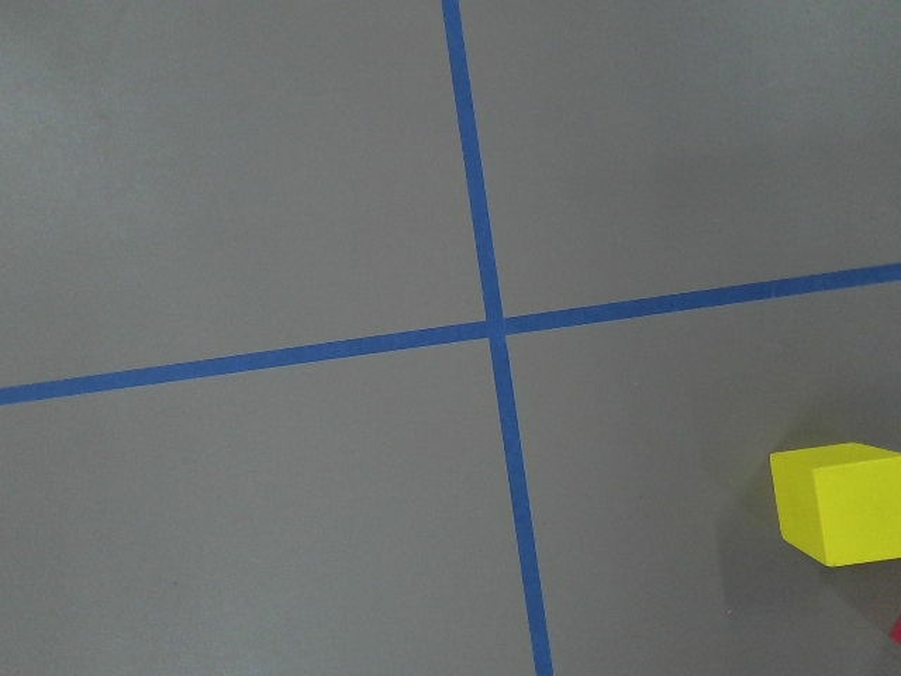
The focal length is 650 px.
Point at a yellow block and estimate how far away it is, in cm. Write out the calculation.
Location: (836, 492)
Endpoints: (833, 446), (849, 563)
Size in the image = √((849 - 833)² + (563 - 446)²) = 118 px
Real size ≈ 6.2 cm
Distance from the camera = focal length · real size / size in the image = 650 · 6.2 / 118 = 34.2 cm
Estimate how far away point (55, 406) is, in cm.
38.6
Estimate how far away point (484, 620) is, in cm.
37.7
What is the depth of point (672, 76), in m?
0.377
